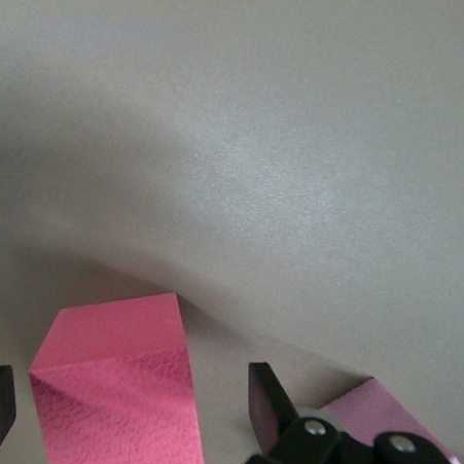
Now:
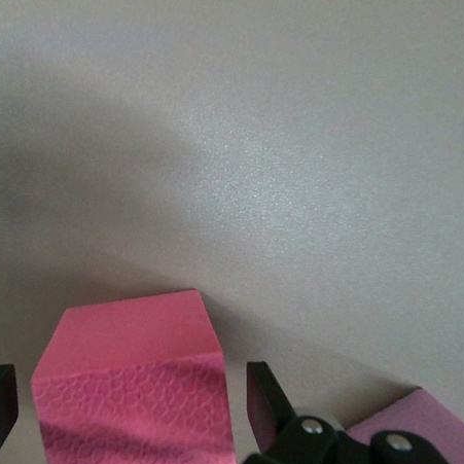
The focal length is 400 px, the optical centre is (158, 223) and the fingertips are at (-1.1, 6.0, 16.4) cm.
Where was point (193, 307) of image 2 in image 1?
[169, 308]
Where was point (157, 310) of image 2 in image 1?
[139, 310]
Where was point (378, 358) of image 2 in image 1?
[335, 352]
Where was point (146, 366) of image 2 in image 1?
[125, 359]
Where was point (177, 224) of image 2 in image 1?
[167, 222]
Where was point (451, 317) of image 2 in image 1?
[400, 315]
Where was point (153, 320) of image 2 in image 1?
[134, 319]
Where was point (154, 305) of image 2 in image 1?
[137, 305]
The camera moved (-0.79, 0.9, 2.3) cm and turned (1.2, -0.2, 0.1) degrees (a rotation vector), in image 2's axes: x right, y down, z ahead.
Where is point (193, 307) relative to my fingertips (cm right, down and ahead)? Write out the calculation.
Same point in image 1: (169, 308)
Lens distortion: small
With the camera's turn undone = (169, 308) rotated by (-1.2, 0.2, -0.1) degrees = (171, 317)
Disparity in x = 171 - 193 = -22 px
Pixels from centre = 171 - 158 = 13 px
Depth = (focal length * move right - pixels from centre * move ahead) / disparity = (400 * (-0.79) - 13 * 2.3) / (-22) = (-316 - 29.9) / (-22) = -345.9 / (-22) = 15.7 cm
Right of the camera = (x - centre x) * depth / focal length = (193 - 158) * 15.7 / 400 = 1.4 cm
Down from the camera = (y - centre y) * depth / focal length = (307 - 223) * 15.7 / 400 = 3.3 cm
From the fingertips = (right, down, depth) - fingertips = (1.4, 3.3, 15.7) - (-1.1, 6.0, 16.4) = (2.5, -2.7, -0.7) cm
Would closing now pinch that exact spot? no
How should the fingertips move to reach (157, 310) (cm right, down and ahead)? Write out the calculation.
Same point in image 1: (139, 310)
Lens distortion: small
With the camera's turn undone = (139, 310) rotated by (-1.2, 0.2, -0.1) degrees = (140, 319)
Disparity in x = 140 - 157 = -17 px
Pixels from centre = 140 - 158 = -18 px
Depth = (focal length * move right - pixels from centre * move ahead) / disparity = (400 * (-0.79) - (-18) * 2.3) / (-17) = (-316 - (-41.4)) / (-17) = -274.6 / (-17) = 16.2 cm
Right of the camera = (x - centre x) * depth / focal length = (157 - 158) * 16.2 / 400 = 0.0 cm
Down from the camera = (y - centre y) * depth / focal length = (310 - 223) * 16.2 / 400 = 3.5 cm
From the fingertips = (right, down, depth) - fingertips = (0.0, 3.5, 16.2) - (-1.1, 6.0, 16.4) = (1.1, -2.5, -0.2) cm
Would closing now pinch that exact spot? no
